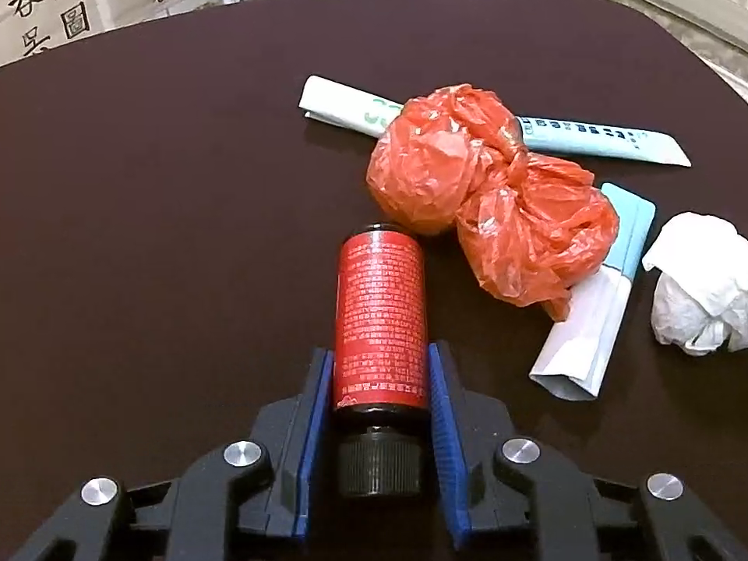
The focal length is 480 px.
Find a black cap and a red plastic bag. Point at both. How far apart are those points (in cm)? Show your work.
Black cap: pixel (379, 460), depth: about 9.6 cm
Red plastic bag: pixel (531, 217), depth: about 12.6 cm
Gap in the image plane: about 6.8 cm
Depth gap = 12.6 - 9.6 = 3.0 cm
Total distance = sqrt(gap in the image plane^2 + depth gap^2) = sqrt(6.8^2 + 3.0^2) = 7.4 cm
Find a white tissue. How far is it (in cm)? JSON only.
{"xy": [721, 291], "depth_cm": 11.3}
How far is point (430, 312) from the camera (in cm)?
14.2
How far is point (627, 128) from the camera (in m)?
0.21
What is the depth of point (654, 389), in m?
0.12
